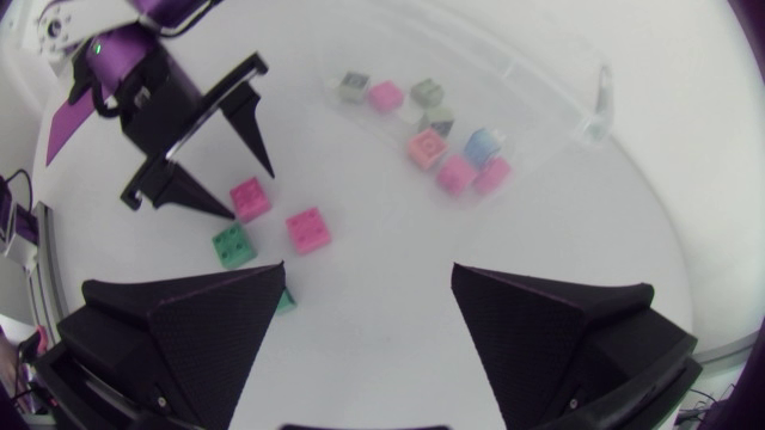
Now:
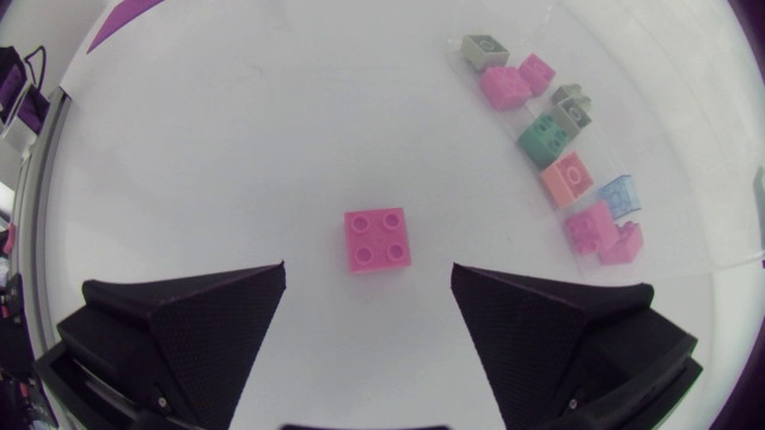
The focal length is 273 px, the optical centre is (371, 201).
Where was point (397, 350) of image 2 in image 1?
[344, 291]
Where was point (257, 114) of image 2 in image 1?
[214, 180]
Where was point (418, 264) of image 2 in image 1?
[339, 236]
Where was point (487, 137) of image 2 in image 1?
[363, 145]
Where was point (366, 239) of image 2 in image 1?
[300, 230]
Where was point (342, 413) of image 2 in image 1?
[328, 346]
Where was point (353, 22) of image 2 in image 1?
hidden
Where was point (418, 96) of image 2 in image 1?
[311, 134]
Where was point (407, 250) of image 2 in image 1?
[325, 228]
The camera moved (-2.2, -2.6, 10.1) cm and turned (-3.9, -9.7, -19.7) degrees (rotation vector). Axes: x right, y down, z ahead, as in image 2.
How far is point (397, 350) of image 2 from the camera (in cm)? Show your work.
In image 1: (344, 291)
Lens distortion: too large to triangulate
Depth by eye ≈ 13.5 cm
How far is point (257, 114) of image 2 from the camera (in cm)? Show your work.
In image 1: (214, 180)
Lens distortion: too large to triangulate
Depth by eye ≈ 18.2 cm
